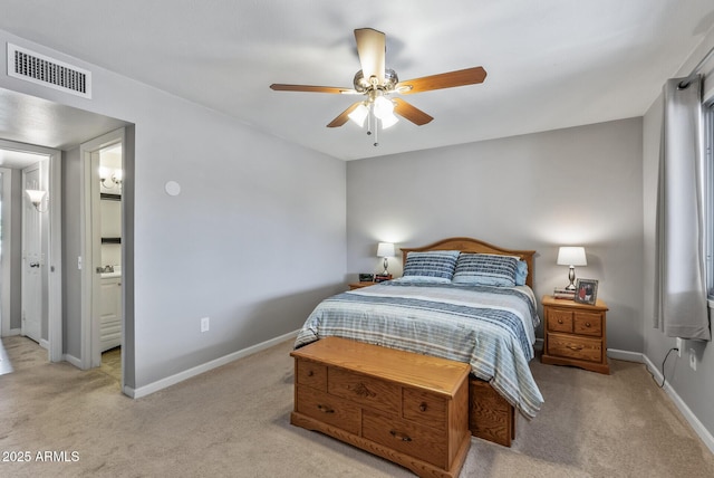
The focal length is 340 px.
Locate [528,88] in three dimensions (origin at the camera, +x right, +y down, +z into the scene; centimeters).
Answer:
(135, -118, 265)

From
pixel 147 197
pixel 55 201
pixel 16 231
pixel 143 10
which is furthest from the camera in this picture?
pixel 16 231

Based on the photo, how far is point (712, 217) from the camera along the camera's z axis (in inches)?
82.3

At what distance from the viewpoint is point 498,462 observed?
1.84 m

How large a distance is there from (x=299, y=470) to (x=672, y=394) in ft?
8.93

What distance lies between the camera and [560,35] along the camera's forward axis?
1950 millimetres

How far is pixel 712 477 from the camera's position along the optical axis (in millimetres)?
1708

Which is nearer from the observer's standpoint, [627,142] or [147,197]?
[147,197]

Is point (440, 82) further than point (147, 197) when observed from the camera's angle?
No

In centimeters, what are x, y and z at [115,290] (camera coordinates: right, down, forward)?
(-265, 57, 368)

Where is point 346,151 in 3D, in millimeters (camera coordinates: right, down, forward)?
(-142, -1176, 4508)

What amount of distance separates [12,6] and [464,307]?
314cm

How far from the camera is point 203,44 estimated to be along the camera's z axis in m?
2.04

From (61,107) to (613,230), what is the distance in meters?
4.80

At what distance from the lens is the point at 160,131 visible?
2.73 m

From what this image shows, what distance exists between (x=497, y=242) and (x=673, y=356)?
6.05 feet

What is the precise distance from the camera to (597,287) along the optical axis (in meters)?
3.35

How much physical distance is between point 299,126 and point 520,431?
3.21m

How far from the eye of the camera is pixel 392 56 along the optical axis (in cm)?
219

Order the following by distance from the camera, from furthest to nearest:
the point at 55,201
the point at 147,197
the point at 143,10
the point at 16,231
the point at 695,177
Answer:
the point at 16,231
the point at 55,201
the point at 147,197
the point at 695,177
the point at 143,10

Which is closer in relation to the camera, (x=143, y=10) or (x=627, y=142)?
(x=143, y=10)

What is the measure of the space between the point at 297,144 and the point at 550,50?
2.81 metres

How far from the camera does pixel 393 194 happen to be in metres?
4.70
